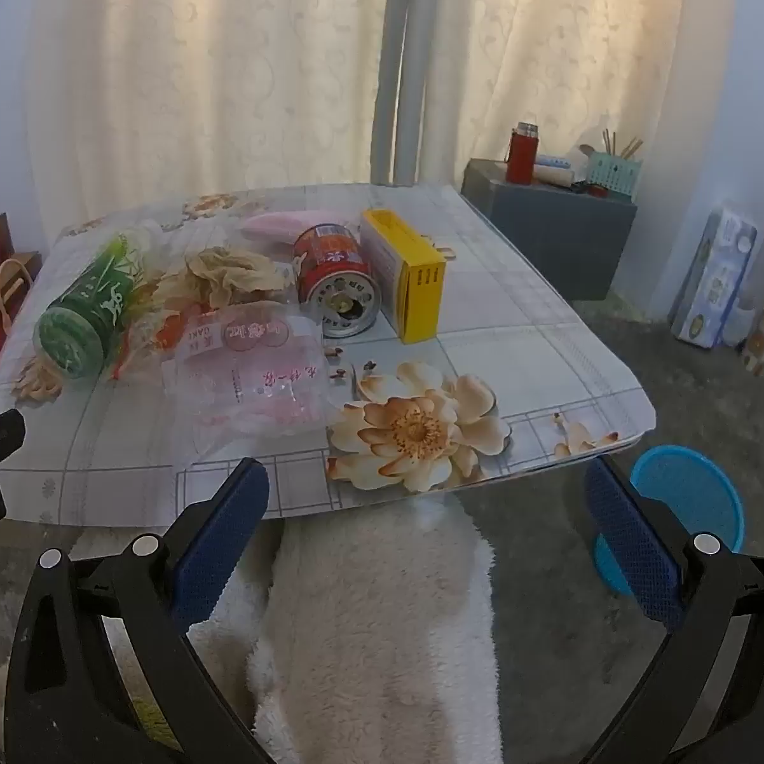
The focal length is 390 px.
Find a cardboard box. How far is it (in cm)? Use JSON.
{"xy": [716, 274], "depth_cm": 106.3}
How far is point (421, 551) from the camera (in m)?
0.197
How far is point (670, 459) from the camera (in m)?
0.597
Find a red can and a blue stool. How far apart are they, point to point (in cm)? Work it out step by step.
Red can: at (334, 277), depth ≈ 27.2 cm
Blue stool: at (677, 475), depth ≈ 60.1 cm
Offset across the image ≈ 59.8 cm
Depth offset = 60.1 - 27.2 = 32.9 cm
Total distance = √(offset across the image² + depth offset²) = √(59.8² + 32.9²) = 68.3 cm
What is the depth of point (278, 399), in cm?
21.3
